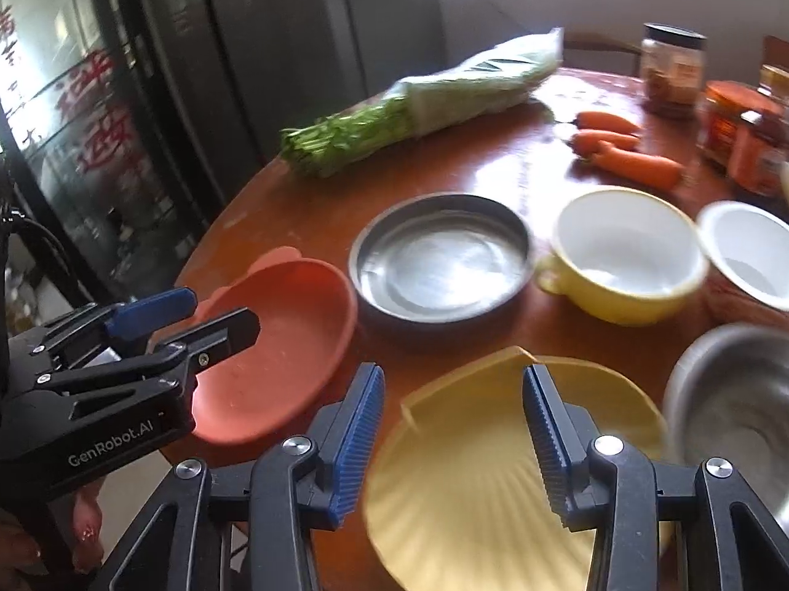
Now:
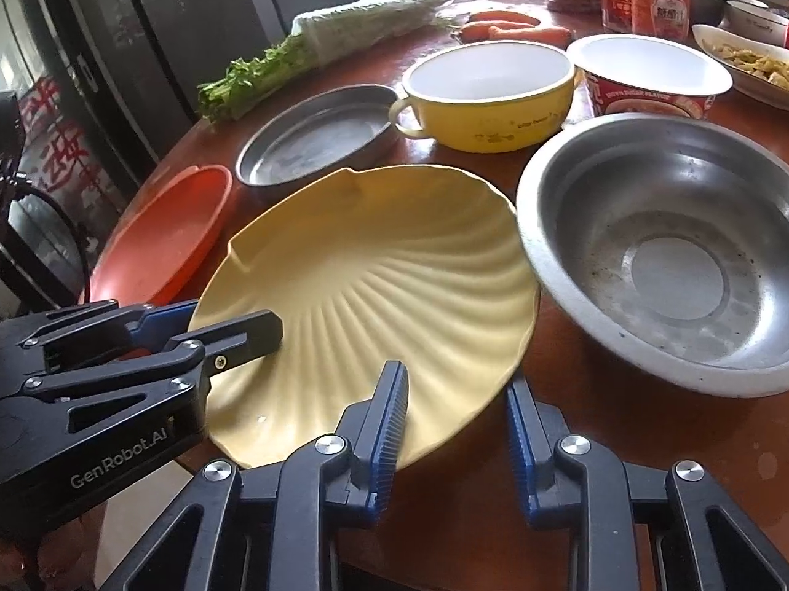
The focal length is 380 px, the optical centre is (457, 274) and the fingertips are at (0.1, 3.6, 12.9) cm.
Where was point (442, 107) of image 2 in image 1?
[592, 286]
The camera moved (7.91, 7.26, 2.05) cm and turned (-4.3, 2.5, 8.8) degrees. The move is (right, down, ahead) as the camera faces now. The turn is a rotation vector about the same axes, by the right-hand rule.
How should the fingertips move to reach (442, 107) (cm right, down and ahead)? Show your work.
Same point in image 1: (592, 286)
Lens distortion: too large to triangulate
Depth ≈ 19.4 cm
Right of the camera ≈ -0.8 cm
Down from the camera ≈ -9.1 cm
Offset = (right, down, depth) - fingertips = (-0.8, -9.1, 19.4) - (0.1, 3.6, 12.9) = (-0.9, -12.7, 6.5) cm
Would the fingertips close on that exact spot? no
